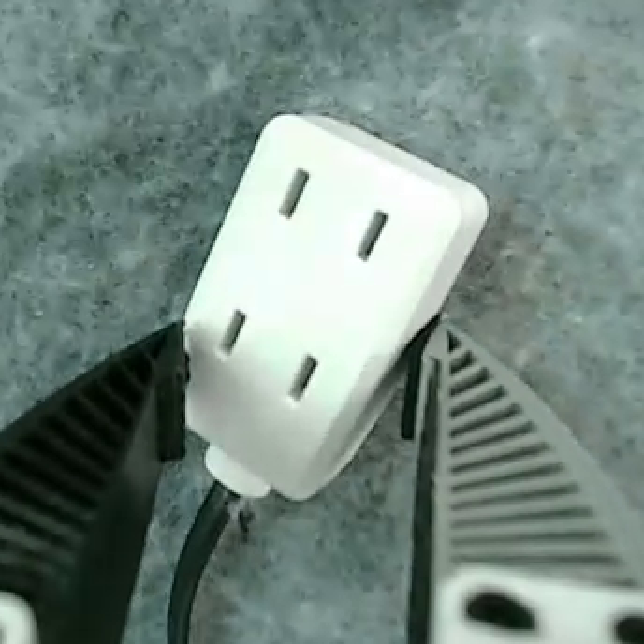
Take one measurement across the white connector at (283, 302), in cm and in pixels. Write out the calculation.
Physical span ≈ 3.1 cm
Edges: (207, 264), (396, 359)
Apparent span = √((396 - 207)² + (359 - 264)²) = 212 px
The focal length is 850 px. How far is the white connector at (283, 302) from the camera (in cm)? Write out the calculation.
Depth = focal length · physical span / apparent span = 850 · 3.1 / 212 = 12.4 cm
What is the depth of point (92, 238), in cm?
15.5
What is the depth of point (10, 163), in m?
0.156
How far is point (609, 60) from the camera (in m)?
0.123
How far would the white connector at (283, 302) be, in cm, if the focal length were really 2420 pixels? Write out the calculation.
Depth = focal length · physical span / apparent span = 2420 · 3.1 / 212 = 35.4 cm
